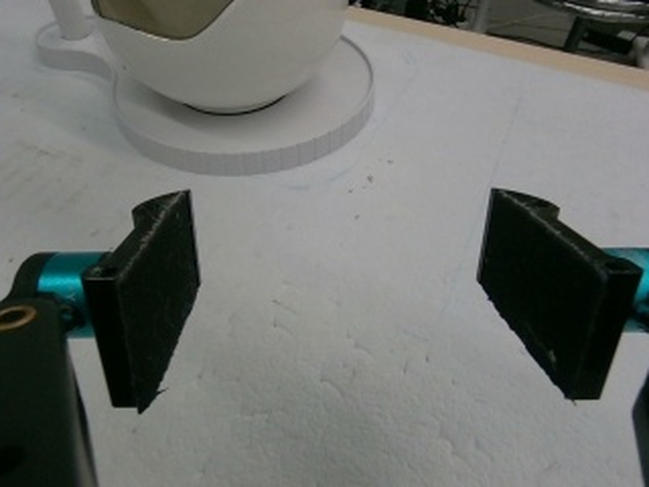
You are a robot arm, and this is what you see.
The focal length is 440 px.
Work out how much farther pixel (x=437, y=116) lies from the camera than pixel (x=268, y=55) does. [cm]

7.0

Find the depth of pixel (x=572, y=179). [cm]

24.4

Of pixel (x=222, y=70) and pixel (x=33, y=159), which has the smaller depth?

pixel (x=222, y=70)

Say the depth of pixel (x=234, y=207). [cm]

22.1

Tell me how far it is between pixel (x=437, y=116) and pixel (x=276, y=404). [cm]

20.2

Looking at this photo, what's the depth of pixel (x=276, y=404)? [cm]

15.7

